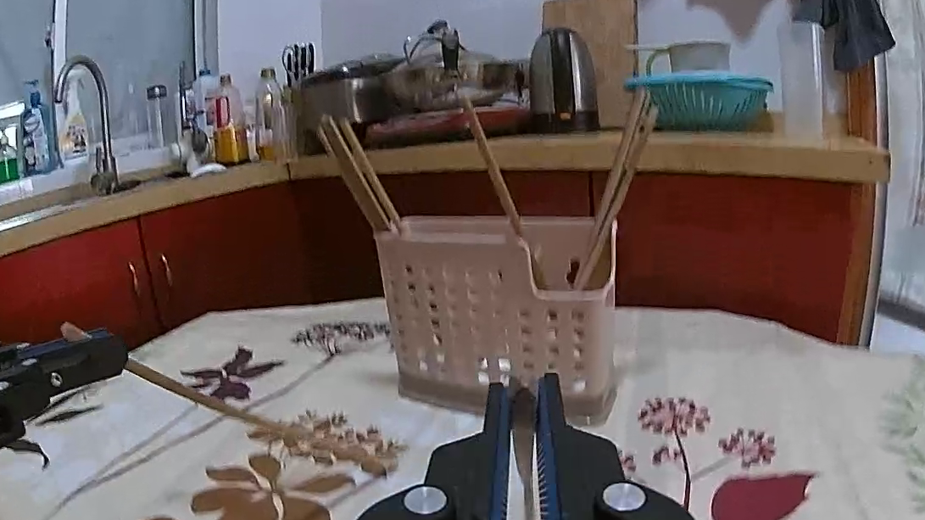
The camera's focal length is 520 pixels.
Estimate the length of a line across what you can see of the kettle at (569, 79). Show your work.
Actual size ≈ 13.5 cm
Edge pixels: (530, 81), (595, 78)
Size in pixels = √((595 - 530)² + (81 - 78)²) = 65 px
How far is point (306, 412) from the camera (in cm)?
40.9
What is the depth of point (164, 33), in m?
1.33
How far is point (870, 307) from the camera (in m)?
1.11
